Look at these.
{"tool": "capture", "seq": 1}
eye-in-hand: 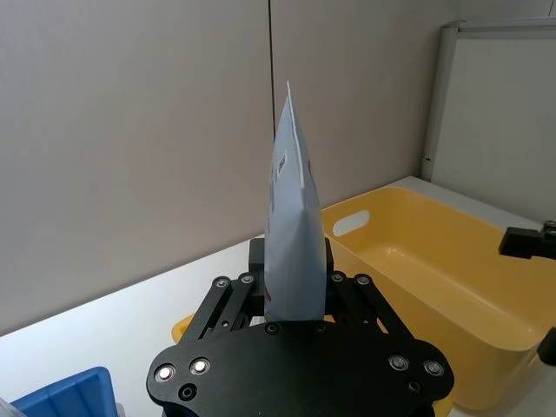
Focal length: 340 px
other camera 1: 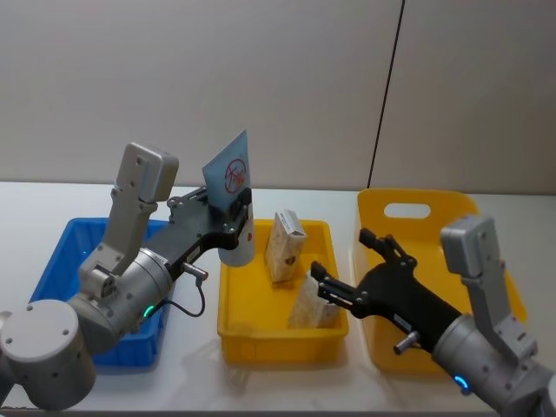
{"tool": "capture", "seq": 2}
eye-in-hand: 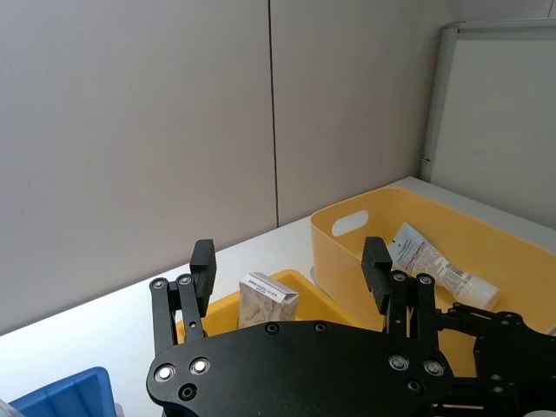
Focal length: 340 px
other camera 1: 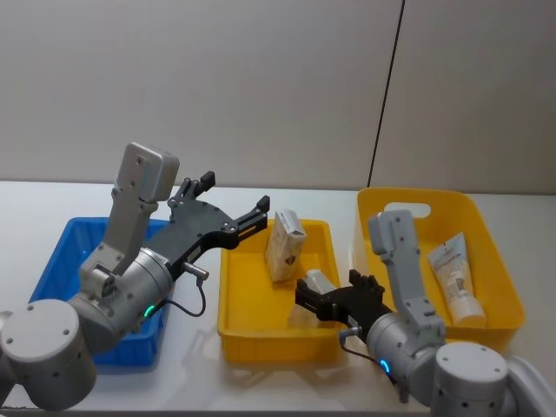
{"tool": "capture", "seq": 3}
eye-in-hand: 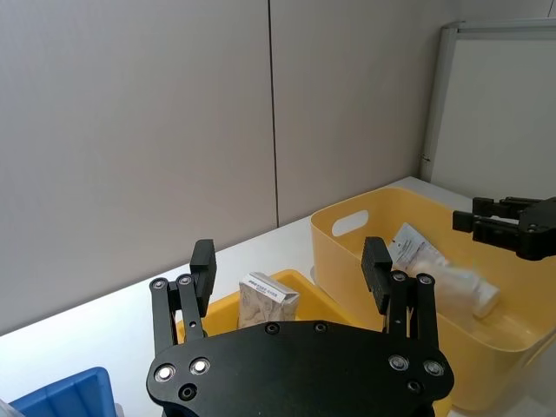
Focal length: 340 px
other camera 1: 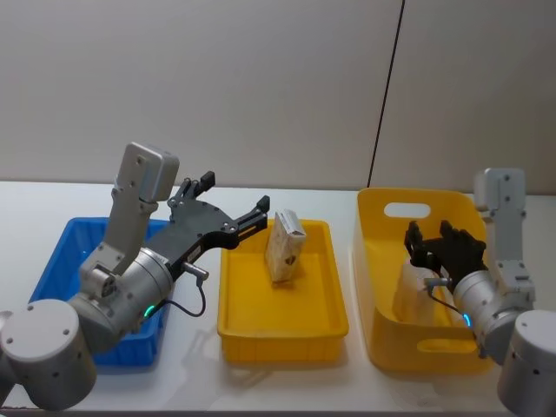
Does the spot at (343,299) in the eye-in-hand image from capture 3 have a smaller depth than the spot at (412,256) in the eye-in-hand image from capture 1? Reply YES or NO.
YES.
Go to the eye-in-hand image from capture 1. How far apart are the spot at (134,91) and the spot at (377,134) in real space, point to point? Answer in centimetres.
Approx. 54 cm.
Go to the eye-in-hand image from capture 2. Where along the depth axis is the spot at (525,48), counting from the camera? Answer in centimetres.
Approx. 64 cm.
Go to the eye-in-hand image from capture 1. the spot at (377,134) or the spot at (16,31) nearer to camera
The spot at (16,31).
